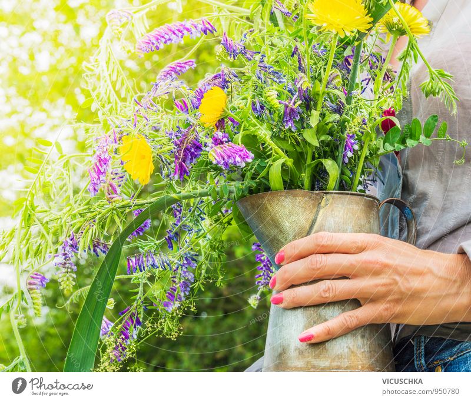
For a two-finger grasp, how wide is the purple vetch flower at column 173, row 34? Report lengths in millimetres. Answer in a sentence.
Answer:
From the image, the width of the purple vetch flower at column 173, row 34 is estimated at 17 mm.
How long is the purple vetch flower at column 173, row 34, as best you can tell? Report lengths in millimetres. Answer in a sentence.
Answer:
A ruler laid along the purple vetch flower at column 173, row 34 would read about 66 mm.
How far into the scene is the purple vetch flower at column 173, row 34, counting from the camera? Report lengths in millimetres. Answer in a sentence.
Answer:
The image puts the purple vetch flower at column 173, row 34 at a depth of 609 mm.
Looking at the metal jug, how wide is it? Report lengths in millimetres. Answer in a sentence.
Answer:
The metal jug is roughly 141 mm across.
How far back from the lens is the green leaf at column 104, row 287? Report lengths in millimetres. Answer in a sentence.
Answer:
Looking through the camera, the green leaf at column 104, row 287 is about 589 mm away.
Guess how far the flower stem at column 319, row 109 is from the lens. Report lengths in millimetres. Answer in a sentence.
Answer:
Along the camera's viewing axis, the flower stem at column 319, row 109 is 544 mm out.
